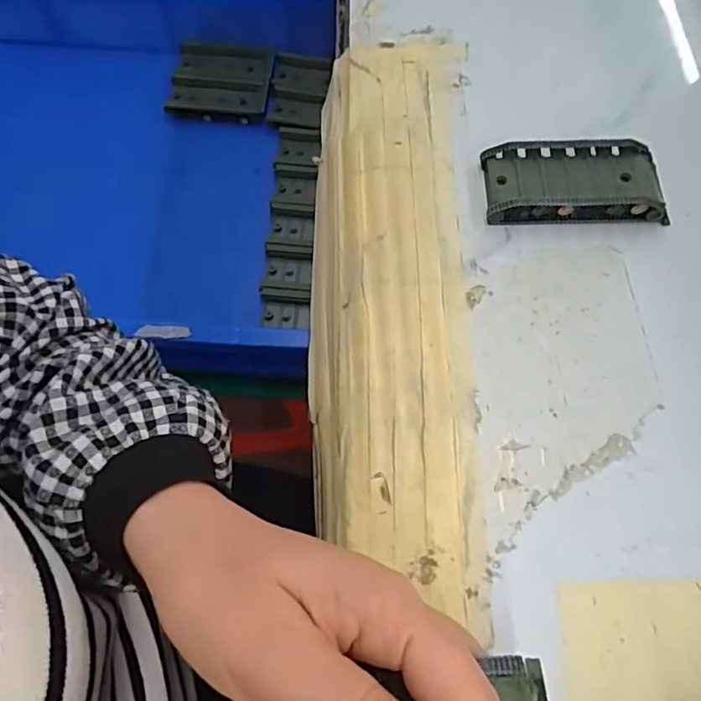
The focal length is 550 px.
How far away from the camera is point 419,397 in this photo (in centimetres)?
25.5

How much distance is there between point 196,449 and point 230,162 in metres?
0.37

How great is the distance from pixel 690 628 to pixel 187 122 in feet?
1.81

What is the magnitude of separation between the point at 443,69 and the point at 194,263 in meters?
0.33

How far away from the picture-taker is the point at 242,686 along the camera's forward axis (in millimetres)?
153

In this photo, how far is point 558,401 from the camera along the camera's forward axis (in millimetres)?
263

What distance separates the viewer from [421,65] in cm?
34.6

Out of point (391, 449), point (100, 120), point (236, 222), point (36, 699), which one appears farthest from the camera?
point (100, 120)

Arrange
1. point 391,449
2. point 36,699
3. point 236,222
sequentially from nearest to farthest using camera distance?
point 36,699 → point 391,449 → point 236,222

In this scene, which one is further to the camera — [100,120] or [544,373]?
[100,120]

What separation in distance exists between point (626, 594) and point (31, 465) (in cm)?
24.1

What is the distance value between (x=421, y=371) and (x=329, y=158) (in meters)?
0.15

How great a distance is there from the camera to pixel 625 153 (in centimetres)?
30.2

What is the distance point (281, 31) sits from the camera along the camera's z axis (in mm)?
548

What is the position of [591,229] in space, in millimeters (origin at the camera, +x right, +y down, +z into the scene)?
(130, -65, 299)

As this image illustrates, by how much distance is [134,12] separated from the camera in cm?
54.1

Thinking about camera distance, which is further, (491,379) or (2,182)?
(2,182)

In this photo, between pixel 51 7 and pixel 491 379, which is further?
pixel 51 7

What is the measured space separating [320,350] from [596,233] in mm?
162

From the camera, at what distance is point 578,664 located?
22.1cm

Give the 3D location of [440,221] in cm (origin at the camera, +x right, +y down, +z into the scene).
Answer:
(4.9, -6.9, 29.9)

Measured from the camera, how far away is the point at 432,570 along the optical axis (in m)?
0.23

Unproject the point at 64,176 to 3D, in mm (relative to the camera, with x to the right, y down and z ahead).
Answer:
(-318, -194, 617)
